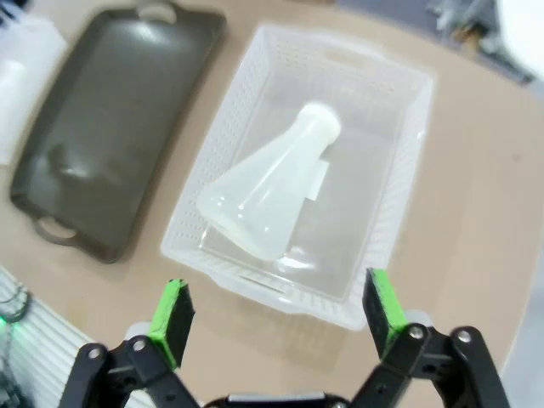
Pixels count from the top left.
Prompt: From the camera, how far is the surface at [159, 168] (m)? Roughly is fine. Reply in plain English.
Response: Looking through the camera, the surface at [159, 168] is about 0.39 m away.

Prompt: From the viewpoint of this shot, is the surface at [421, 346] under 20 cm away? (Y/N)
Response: Y

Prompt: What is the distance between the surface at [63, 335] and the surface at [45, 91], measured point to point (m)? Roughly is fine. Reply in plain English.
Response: As the crow flies, the surface at [63, 335] to the surface at [45, 91] is 0.51 m.

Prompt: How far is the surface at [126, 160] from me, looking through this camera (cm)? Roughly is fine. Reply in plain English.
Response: The surface at [126, 160] sits 40 cm from the camera.

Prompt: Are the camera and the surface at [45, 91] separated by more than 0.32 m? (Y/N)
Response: Y

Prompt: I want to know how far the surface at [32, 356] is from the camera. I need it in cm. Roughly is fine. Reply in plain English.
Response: The surface at [32, 356] appears at a camera distance of 52 cm.

